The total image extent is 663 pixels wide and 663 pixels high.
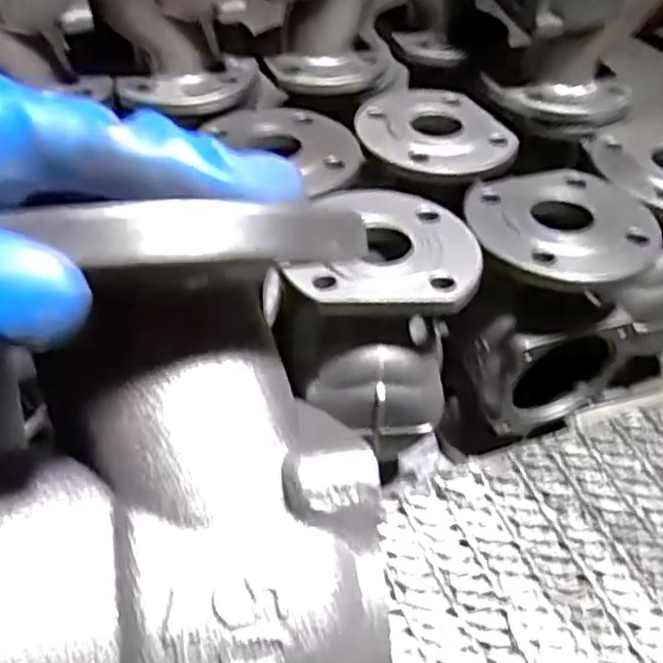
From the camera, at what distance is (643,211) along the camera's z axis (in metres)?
0.596

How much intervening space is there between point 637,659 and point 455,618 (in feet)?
0.347

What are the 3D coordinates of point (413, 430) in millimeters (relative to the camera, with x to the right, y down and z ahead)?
(69, 83, 590)

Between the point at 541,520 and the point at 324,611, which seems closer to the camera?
the point at 324,611

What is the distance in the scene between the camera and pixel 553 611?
42.7cm

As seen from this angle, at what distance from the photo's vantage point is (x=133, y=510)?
0.214 metres

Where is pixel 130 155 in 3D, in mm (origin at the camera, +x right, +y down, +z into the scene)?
(-55, -48, 192)

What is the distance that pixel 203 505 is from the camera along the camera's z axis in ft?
0.699

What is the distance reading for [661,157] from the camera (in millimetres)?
640

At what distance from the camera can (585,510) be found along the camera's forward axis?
47.7 centimetres

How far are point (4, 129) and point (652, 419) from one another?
48.5 centimetres

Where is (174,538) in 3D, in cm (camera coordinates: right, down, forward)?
(-4.7, 6.1, 20.9)

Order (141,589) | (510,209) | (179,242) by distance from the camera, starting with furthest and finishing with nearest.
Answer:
(510,209) > (141,589) > (179,242)

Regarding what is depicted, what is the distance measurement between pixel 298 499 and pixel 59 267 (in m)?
0.099

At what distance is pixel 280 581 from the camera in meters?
0.209

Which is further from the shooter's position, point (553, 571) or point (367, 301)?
point (367, 301)

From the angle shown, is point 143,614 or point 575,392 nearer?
point 143,614

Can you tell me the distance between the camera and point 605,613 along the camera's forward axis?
427 millimetres

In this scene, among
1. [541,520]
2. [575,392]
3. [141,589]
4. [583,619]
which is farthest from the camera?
[575,392]

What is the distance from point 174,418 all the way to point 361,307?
0.302m

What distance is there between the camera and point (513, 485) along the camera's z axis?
0.484 meters

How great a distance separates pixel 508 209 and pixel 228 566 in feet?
1.490

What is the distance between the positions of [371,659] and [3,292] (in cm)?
15.6
